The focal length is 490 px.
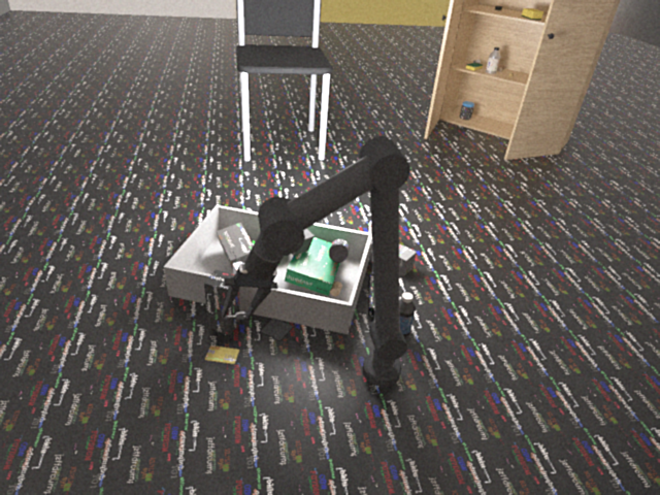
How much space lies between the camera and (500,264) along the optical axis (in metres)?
1.86

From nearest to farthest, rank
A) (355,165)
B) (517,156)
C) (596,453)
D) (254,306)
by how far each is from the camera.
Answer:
(355,165) → (254,306) → (596,453) → (517,156)

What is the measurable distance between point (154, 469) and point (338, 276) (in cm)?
85.3

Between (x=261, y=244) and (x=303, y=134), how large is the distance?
191.7 cm

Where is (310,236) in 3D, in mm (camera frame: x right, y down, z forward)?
(-65, -37, 1658)

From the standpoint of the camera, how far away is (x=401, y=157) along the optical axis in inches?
37.00

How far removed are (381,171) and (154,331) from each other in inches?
35.46

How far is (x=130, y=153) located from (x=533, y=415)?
2115 millimetres

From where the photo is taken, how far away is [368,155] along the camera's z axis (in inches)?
38.23

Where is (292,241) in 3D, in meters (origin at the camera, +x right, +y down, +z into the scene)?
(-0.071, -0.011, 0.919)

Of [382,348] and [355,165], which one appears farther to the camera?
[382,348]

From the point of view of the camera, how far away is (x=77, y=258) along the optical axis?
5.630 feet

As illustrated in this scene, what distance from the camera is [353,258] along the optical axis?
1.82 m

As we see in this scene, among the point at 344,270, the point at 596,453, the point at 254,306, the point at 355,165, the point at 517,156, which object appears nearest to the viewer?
the point at 355,165

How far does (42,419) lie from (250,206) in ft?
3.70

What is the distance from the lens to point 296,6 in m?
2.43

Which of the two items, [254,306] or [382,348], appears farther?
[382,348]

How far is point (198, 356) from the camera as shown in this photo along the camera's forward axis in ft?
4.56

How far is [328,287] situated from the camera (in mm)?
1609

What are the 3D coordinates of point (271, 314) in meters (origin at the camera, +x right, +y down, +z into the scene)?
(-0.183, 0.209, 1.527)

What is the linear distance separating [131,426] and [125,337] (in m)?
0.31

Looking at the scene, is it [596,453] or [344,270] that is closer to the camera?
[596,453]

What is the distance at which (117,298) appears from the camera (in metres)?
1.56
